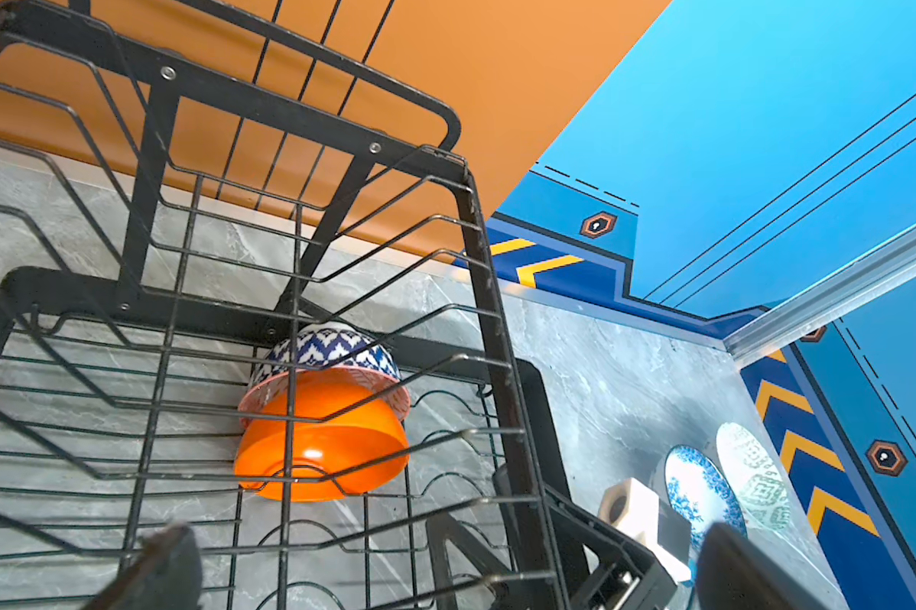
Input: State whether the zigzag bowl at x=329, y=351 appears left or right of the gripper.
Output: left
Input: How far does the hand have to reach forward to get level with the zigzag bowl at x=329, y=351, in cm?
Output: 21.4
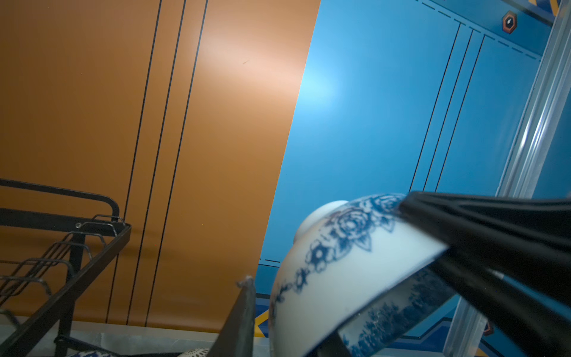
Input: State whether the floral bowl at x=340, y=278 appears left or right of the gripper.
Output: right
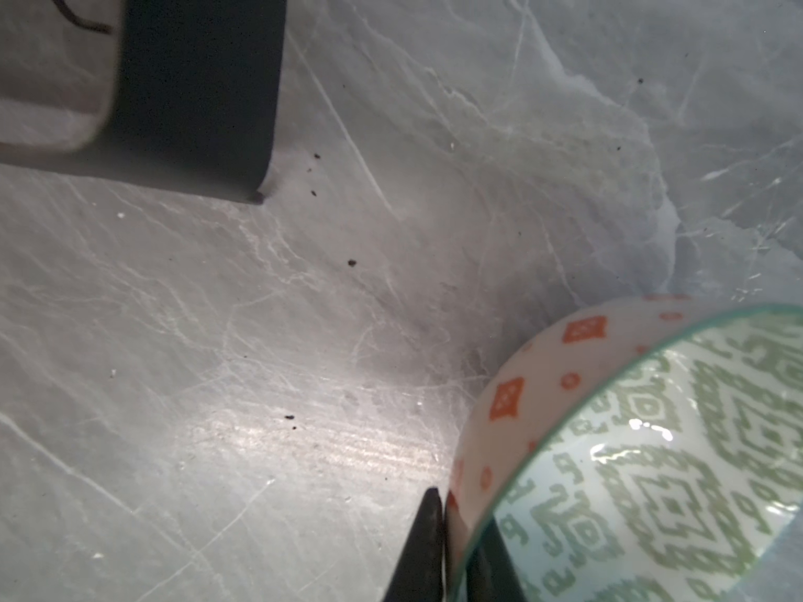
Input: State whether the pale green patterned bowl at x=669, y=462 appears left or right of the gripper.
Output: right
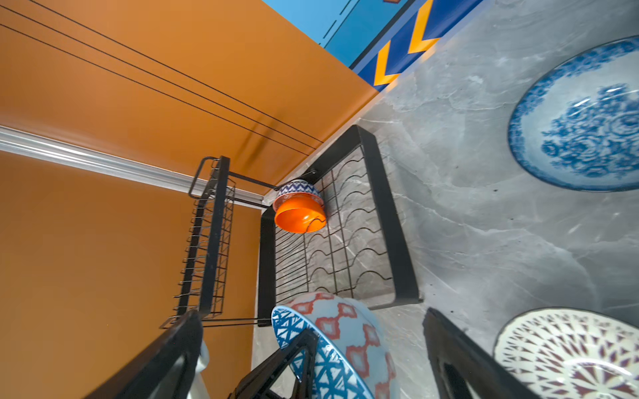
Input: State whether the patterned bowl at x=299, y=188 appears left or right of the gripper.
Output: left
